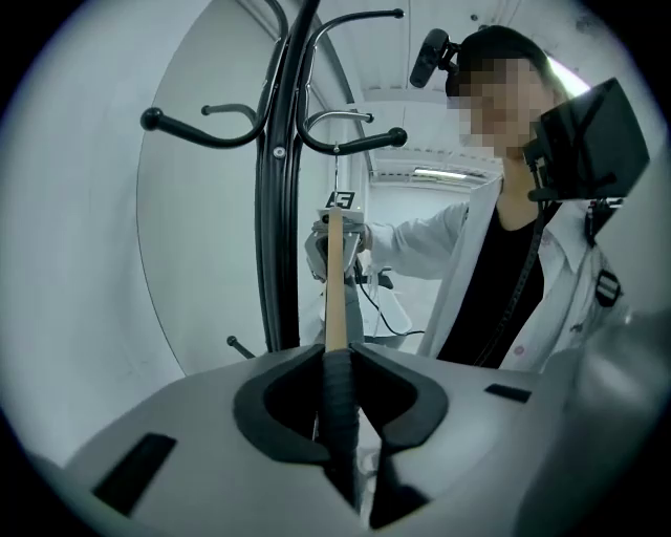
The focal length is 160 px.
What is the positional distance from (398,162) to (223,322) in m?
3.955

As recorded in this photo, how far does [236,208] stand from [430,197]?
4943 mm

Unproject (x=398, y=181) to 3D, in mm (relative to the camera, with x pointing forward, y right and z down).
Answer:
(4085, 1836, -2524)

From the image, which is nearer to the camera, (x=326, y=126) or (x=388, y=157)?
(x=326, y=126)

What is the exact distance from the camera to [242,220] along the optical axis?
2.172 feet

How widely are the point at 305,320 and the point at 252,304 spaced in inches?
25.60

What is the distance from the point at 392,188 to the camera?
430.7 centimetres

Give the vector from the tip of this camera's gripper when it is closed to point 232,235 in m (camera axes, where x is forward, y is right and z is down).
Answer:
(0.509, -0.465, -0.200)

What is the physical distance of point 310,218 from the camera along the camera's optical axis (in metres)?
1.338

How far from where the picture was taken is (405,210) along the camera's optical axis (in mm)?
4251

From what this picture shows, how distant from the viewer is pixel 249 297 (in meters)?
0.754

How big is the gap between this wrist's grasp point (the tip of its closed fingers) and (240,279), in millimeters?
743

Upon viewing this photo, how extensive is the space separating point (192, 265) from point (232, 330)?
37.1cm

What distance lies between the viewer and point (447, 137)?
1.914m

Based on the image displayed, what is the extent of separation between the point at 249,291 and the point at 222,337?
0.259 metres

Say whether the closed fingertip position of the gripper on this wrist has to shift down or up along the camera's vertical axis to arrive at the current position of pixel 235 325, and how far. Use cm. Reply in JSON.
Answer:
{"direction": "down", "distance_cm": 22.8}

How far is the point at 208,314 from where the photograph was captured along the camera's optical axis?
1.754 feet

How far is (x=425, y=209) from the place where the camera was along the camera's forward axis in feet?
13.275

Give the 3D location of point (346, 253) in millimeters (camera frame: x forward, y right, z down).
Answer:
(270, 19, -26)

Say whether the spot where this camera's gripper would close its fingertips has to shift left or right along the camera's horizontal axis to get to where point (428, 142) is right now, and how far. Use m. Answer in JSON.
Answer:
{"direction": "right", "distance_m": 1.696}

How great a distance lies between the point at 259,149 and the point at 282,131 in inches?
1.12

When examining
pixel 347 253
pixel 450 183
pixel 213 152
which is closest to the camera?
pixel 347 253

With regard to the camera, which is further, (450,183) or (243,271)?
(450,183)

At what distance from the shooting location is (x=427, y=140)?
7.039 feet

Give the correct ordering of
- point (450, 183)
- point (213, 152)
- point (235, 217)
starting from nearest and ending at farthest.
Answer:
point (213, 152) < point (235, 217) < point (450, 183)

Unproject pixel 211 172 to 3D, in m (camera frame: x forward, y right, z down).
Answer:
(0.460, -0.479, -0.371)

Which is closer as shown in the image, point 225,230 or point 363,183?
point 225,230
